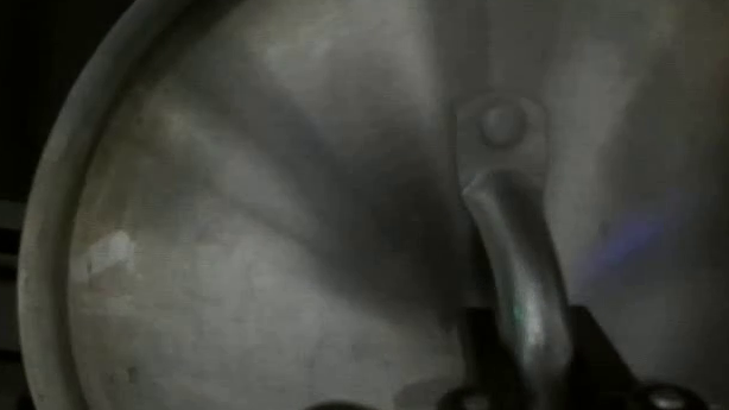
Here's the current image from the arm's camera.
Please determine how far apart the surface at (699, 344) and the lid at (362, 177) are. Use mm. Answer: 87 millimeters
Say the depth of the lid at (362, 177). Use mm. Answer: 180 millimeters
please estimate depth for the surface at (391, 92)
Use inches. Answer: 7.0 inches
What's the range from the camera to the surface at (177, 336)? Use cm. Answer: 18.8 centimeters
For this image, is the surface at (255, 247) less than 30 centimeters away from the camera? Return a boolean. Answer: true
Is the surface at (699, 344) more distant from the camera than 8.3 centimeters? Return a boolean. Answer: true
